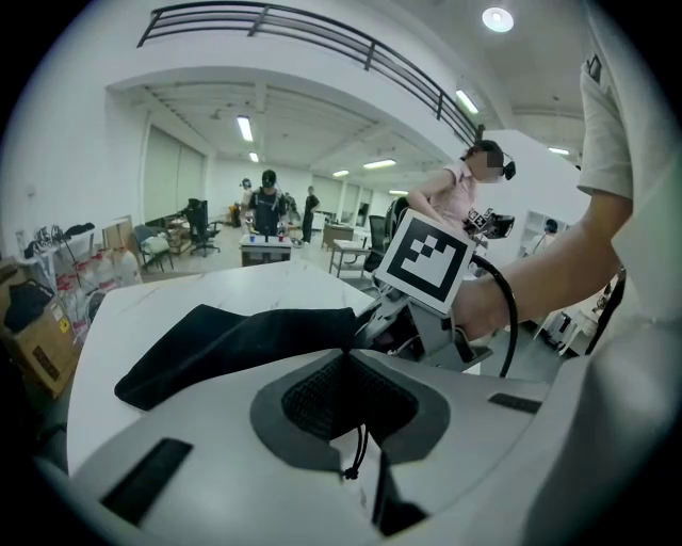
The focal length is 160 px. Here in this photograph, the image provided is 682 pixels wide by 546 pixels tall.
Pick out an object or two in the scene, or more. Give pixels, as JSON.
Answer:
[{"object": "thin drawstring", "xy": [352, 472]}]

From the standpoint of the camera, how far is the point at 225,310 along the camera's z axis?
0.987ft

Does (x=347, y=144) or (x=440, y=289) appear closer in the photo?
(x=440, y=289)

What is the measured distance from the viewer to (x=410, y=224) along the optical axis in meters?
0.123

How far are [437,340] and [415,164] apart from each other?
492.8 centimetres

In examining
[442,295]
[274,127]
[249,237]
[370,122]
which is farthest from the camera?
[274,127]

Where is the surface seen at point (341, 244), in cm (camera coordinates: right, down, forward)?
(-2.1, -36.1, 233.9)

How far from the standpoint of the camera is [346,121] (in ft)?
7.360

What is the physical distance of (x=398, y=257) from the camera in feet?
0.404

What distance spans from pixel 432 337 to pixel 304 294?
0.369 m

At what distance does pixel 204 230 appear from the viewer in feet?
8.399

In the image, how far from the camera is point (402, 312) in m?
0.134

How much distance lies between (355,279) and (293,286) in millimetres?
2222

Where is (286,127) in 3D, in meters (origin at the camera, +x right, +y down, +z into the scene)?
(-1.192, -2.981, 2.635)

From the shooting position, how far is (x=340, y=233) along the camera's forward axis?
14.574ft

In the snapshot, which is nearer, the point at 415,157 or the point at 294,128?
the point at 294,128

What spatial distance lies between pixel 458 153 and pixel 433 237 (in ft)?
12.102

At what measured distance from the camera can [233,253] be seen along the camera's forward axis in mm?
3104
